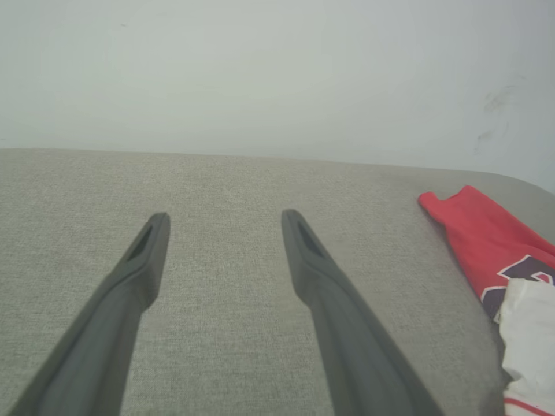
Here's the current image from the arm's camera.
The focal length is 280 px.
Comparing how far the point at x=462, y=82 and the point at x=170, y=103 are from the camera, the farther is the point at x=462, y=82.
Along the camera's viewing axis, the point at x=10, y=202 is 26.3 centimetres out.
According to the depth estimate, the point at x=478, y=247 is 31.3 centimetres from the camera.
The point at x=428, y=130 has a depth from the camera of 72.7 centimetres.
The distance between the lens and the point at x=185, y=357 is 18.6 centimetres.
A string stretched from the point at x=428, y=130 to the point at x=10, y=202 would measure 81.9 centimetres.
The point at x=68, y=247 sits 23.1 centimetres from the camera.
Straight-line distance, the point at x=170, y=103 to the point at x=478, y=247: 54.4 centimetres.
